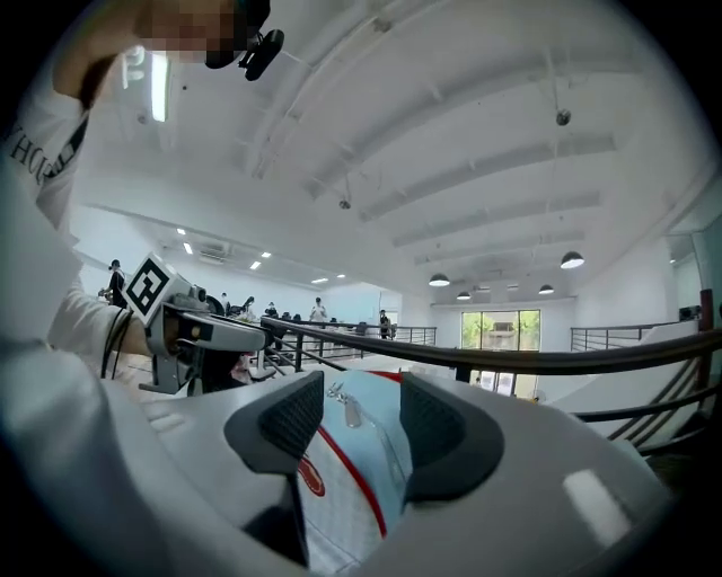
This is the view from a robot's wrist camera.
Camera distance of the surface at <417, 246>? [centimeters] About 539.3 cm.
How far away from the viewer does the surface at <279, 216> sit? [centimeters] Close to 305.2 cm.
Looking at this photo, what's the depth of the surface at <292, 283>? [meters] Maybe 7.427 m.
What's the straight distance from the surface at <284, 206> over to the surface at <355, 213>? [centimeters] Straight line: 189.4 cm.
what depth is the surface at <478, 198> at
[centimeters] Around 311.6 cm.
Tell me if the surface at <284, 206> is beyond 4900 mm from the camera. No
